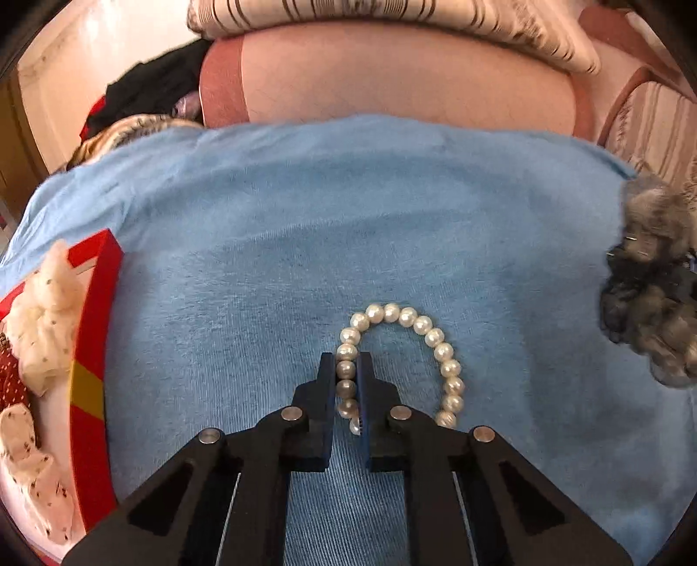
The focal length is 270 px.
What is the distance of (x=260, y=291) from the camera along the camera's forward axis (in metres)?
0.137

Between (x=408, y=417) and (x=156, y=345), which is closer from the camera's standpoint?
(x=408, y=417)

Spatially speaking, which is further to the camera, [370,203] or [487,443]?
[370,203]

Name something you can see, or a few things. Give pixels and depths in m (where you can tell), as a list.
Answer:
- pearl bracelet (404,361)
- blue blanket (348,227): 0.166 m
- red tray (98,330)

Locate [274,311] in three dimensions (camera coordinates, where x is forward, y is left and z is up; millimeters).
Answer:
(131, 36, -10)

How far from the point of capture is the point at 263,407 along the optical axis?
106 millimetres

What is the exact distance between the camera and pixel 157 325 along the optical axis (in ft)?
0.408

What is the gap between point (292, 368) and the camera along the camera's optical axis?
11.7 cm

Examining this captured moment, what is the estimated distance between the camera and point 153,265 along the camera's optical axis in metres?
0.152

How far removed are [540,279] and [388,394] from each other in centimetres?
13.1

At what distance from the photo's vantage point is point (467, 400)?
10.5 centimetres

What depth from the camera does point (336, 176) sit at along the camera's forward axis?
201 mm

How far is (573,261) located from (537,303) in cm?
7.3

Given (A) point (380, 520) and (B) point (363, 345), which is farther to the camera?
(B) point (363, 345)

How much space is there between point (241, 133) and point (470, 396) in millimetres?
384

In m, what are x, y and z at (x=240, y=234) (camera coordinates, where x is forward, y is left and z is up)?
(0.163, 0.069, 0.037)

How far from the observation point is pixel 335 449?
0.096 meters

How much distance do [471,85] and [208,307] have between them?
0.471 meters
